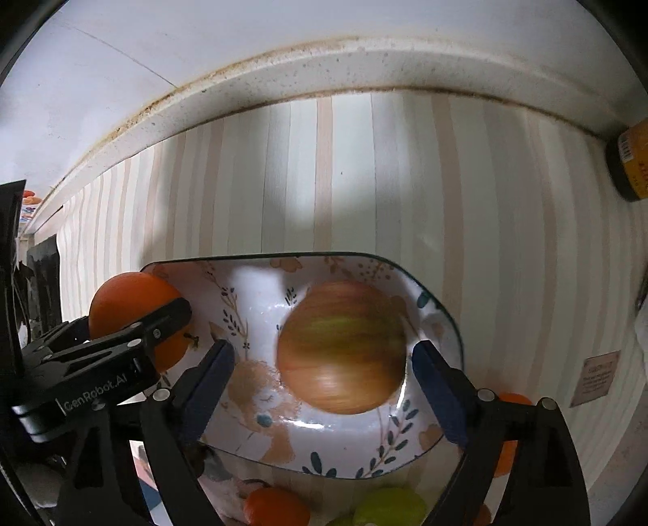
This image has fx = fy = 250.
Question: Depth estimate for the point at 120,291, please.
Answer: 5.2 inches.

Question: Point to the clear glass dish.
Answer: No clear glass dish visible.

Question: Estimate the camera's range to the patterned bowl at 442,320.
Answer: 4.6 inches.

